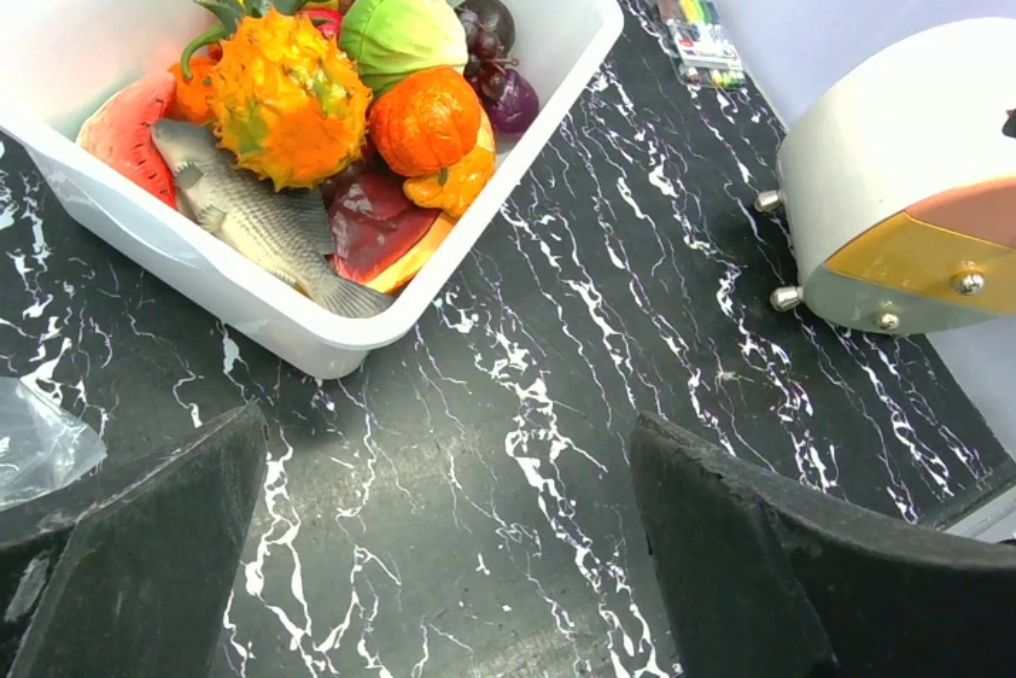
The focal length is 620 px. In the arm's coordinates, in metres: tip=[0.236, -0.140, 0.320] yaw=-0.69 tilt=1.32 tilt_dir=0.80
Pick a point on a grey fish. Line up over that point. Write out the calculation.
Grey fish: at (259, 213)
Spot straight below the gripper: (313, 556)
Error right in the image ≈ -0.066 m
Error up in the image ≈ 0.201 m
Image right, in the arm's axes = (cos(yaw), sin(yaw)) = (cos(-0.69), sin(-0.69)) = (0.771, -0.637)
Image up, in the arm's axes = (-sin(yaw), cos(yaw)) = (0.637, 0.771)
Move = error right * image right + error up * image up = -0.066 * (0.771, -0.637) + 0.201 * (0.637, 0.771) = (0.077, 0.197) m
Target = tip + move = (0.236, -0.140) + (0.077, 0.197) = (0.313, 0.057) m
Distance to move = sqrt(0.077^2 + 0.197^2) = 0.212 m
Lined up before the move (within 0.02 m)? 0.212 >= 0.02, so no
